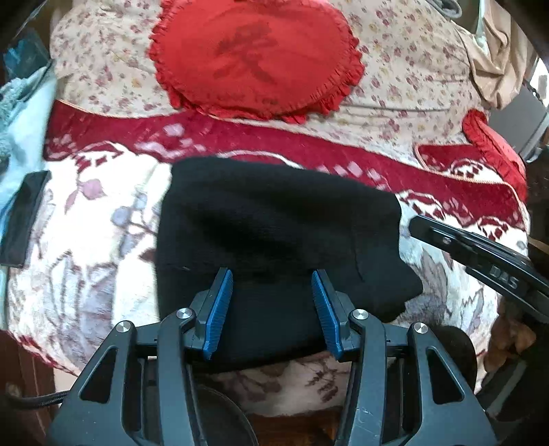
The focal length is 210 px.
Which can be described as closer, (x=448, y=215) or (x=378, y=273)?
(x=378, y=273)

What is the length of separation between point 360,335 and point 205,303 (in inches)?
2.60

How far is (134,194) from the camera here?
185 millimetres

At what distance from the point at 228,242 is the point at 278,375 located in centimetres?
12.8

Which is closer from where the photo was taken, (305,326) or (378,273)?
(305,326)

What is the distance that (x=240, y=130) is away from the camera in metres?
0.286

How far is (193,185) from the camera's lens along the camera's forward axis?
143mm

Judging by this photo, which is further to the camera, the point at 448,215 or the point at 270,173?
the point at 448,215

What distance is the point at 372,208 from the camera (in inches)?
6.55

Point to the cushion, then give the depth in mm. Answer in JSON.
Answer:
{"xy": [254, 58], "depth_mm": 278}

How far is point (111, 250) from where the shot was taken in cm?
15.4

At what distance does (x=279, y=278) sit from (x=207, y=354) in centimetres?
8.4

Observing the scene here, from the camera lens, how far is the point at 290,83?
12.64 inches

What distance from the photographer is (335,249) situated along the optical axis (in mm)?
156

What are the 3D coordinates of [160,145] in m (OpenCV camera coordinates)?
(-0.138, -0.099, 0.223)

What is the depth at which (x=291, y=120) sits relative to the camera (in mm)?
401

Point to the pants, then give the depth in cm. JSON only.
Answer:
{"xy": [275, 226], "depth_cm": 14.9}

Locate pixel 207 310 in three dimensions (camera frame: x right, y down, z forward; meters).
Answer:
(-0.027, 0.036, 0.080)

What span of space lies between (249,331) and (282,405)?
0.125 metres
